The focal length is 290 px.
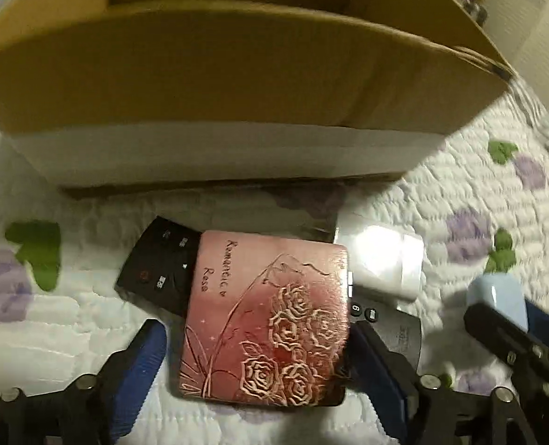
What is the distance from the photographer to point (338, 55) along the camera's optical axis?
0.244ft

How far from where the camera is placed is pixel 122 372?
65mm

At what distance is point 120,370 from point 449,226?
192 millimetres

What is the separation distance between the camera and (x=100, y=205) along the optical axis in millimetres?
131

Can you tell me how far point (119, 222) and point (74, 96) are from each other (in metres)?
0.075

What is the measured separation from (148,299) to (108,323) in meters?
0.022

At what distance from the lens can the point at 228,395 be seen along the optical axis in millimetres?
93

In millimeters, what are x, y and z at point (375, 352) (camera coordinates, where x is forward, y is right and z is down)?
(85, 34, 42)

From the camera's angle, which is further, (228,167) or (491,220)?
(491,220)

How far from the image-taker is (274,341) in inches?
4.02

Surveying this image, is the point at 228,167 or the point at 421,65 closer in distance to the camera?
the point at 421,65

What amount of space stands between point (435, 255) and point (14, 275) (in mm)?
236

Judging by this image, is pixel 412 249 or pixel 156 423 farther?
pixel 412 249

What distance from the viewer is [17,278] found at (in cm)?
9.9

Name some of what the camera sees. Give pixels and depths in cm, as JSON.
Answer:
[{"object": "open cardboard box", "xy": [218, 69], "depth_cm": 7.5}, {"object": "black remote", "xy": [157, 269], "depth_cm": 12.2}, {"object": "pink rose-embossed case", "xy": [265, 321], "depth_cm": 10.5}]

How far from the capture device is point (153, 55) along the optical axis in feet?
0.213

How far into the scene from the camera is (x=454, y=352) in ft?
0.413

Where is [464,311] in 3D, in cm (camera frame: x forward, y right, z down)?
(13.9, 11.5, 5.0)
